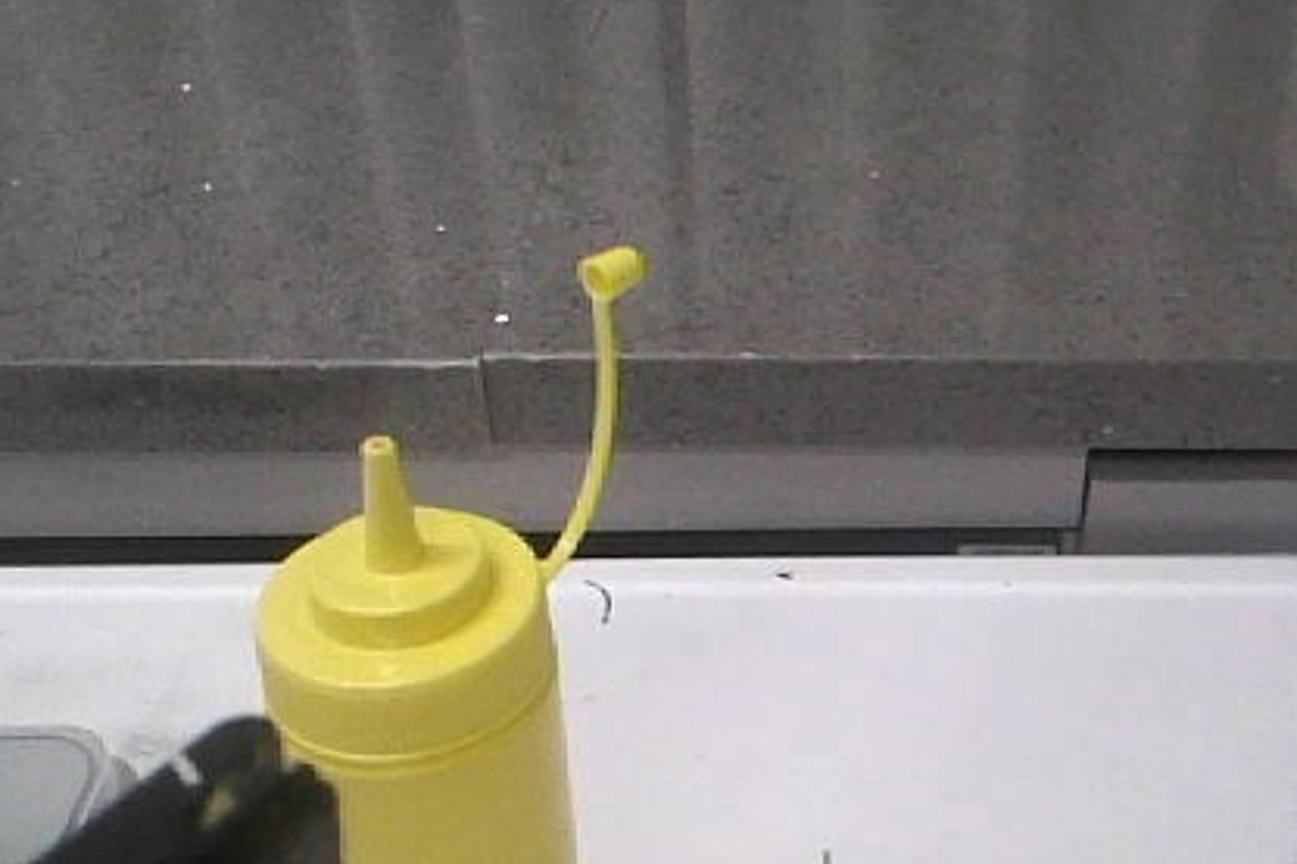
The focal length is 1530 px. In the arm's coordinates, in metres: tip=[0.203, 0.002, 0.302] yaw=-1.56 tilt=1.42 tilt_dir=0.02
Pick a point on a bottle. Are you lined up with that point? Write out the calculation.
Bottle: at (403, 634)
Where the gripper would land if it went straight down: below the picture
Error right in the picture: about -0.086 m
Error up in the picture: about 0.162 m
Picture right, in the arm's axes = (cos(yaw), sin(yaw)) = (cos(-1.56), sin(-1.56)) = (0.011, -1.000)
Picture up, in the arm's axes = (-sin(yaw), cos(yaw)) = (1.000, 0.011)
Move = error right * picture right + error up * picture up = -0.086 * (0.011, -1.000) + 0.162 * (1.000, 0.011) = (0.161, 0.088) m
Target = tip + move = (0.203, 0.002) + (0.161, 0.088) = (0.364, 0.090) m
Length of the move = sqrt(0.161^2 + 0.088^2) = 0.183 m
Lined up (within 0.02 m)? 0.183 >= 0.02, so no
